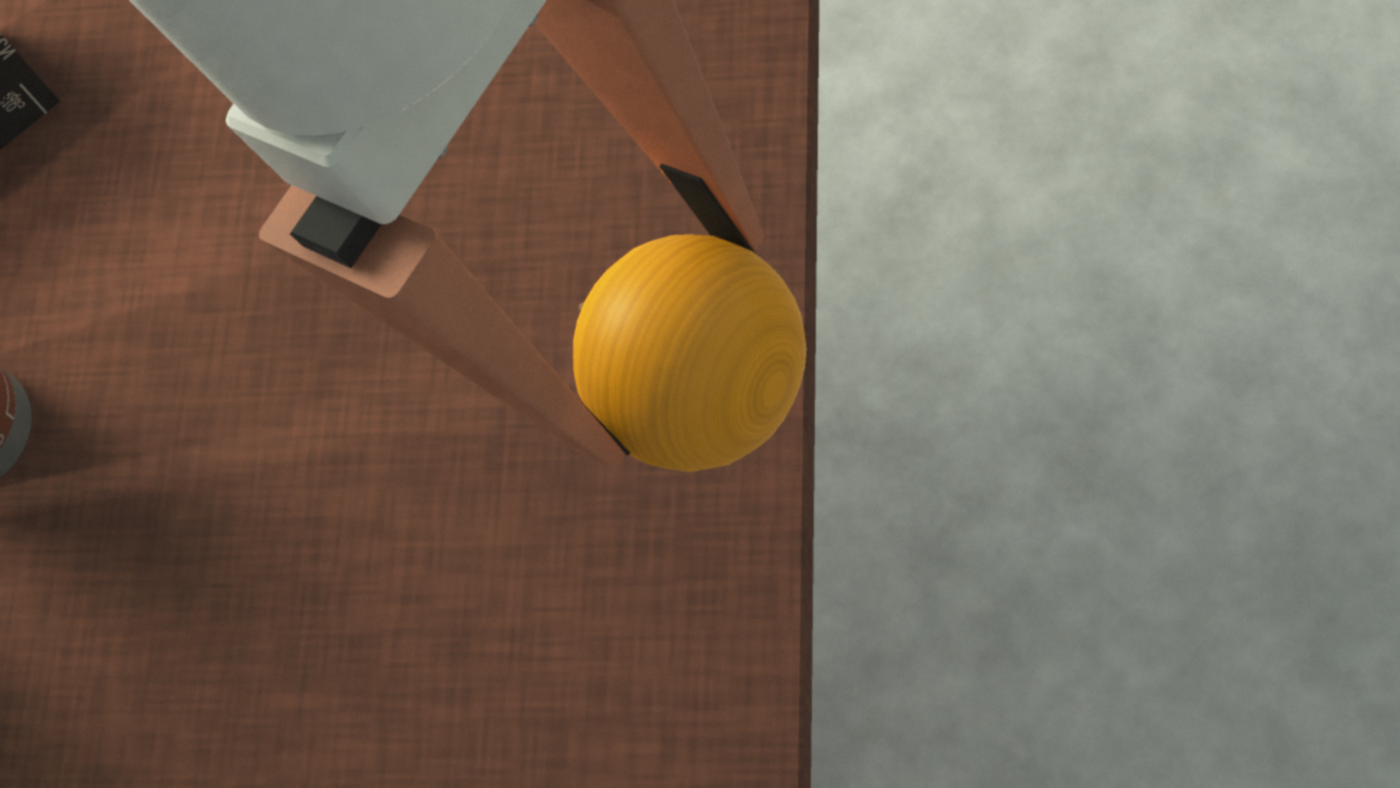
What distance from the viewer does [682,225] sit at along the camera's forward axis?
0.860 metres

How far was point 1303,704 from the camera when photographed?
153.5cm

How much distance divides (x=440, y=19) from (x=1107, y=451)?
134.1cm

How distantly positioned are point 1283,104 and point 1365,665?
506mm

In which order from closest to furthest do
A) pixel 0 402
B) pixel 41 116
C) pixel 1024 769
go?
pixel 0 402 < pixel 41 116 < pixel 1024 769

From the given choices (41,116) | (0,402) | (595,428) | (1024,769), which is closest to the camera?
(595,428)

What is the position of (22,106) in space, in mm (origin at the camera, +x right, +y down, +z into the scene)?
(-317, -135, 924)

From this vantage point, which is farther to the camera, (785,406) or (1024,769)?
(1024,769)

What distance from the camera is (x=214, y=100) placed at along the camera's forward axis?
3.035 feet

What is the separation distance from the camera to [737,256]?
0.495m

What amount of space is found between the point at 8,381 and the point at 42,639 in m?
0.116

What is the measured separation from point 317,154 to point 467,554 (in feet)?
1.492

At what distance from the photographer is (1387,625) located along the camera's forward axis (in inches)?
60.93

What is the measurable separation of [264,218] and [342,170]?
0.535 meters

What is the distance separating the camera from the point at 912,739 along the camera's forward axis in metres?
1.573

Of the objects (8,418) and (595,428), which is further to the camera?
(8,418)

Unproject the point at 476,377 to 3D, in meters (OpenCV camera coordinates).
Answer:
(-0.052, -0.004, 0.456)

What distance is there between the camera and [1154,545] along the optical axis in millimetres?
1602

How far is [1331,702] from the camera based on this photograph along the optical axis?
1.532 meters

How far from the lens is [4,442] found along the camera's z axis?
856 millimetres

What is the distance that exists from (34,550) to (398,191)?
0.524m

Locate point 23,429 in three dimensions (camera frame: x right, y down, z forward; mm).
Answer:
(-298, 16, 868)
